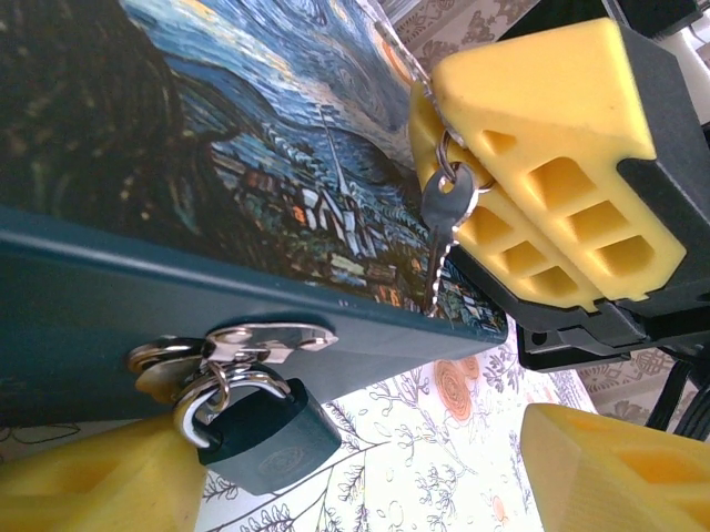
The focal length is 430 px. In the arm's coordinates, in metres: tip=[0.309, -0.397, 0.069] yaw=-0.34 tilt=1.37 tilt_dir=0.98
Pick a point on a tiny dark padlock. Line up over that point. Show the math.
Tiny dark padlock: at (270, 440)
Going straight down, the gripper lands at: (223, 479)
Gap right in the image ~ -0.022 m (as if seen from straight overhead; perspective puts the point's pixel right of the landing spot)
Gap up in the image ~ -0.010 m (as if seen from straight overhead; perspective puts the point's pixel above the landing spot)
Image right, in the arm's axes = (cos(yaw), sin(yaw)) = (cos(-0.34), sin(-0.34)) = (0.943, -0.333)
Image up, in the arm's axes = (-sin(yaw), cos(yaw)) = (0.333, 0.943)
Move = gap right * image right + gap up * image up = -0.022 * (0.943, -0.333) + (-0.010) * (0.333, 0.943) = (-0.024, -0.002) m
Target = tip + move = (0.309, -0.397) + (-0.024, -0.002) = (0.285, -0.399) m
Length of the move = sqrt((-0.024)**2 + (-0.002)**2) = 0.024 m
Already lined up (within 0.02 m)? 0.024 >= 0.02, so no
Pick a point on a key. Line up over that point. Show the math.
Key: at (445, 210)
Going straight down, the gripper lands at: (223, 479)
Gap right in the image ~ -0.017 m (as if seen from straight overhead; perspective puts the point's pixel right of the landing spot)
Gap up in the image ~ 0.028 m
Image right, in the arm's axes = (cos(yaw), sin(yaw)) = (cos(-0.34), sin(-0.34)) = (0.943, -0.333)
Image up, in the arm's axes = (-sin(yaw), cos(yaw)) = (0.333, 0.943)
Move = gap right * image right + gap up * image up = -0.017 * (0.943, -0.333) + 0.028 * (0.333, 0.943) = (-0.007, 0.032) m
Target = tip + move = (0.309, -0.397) + (-0.007, 0.032) = (0.302, -0.365) m
Length of the move = sqrt((-0.007)**2 + 0.032**2) = 0.033 m
Already lined up (within 0.02 m)? 0.033 >= 0.02, so no
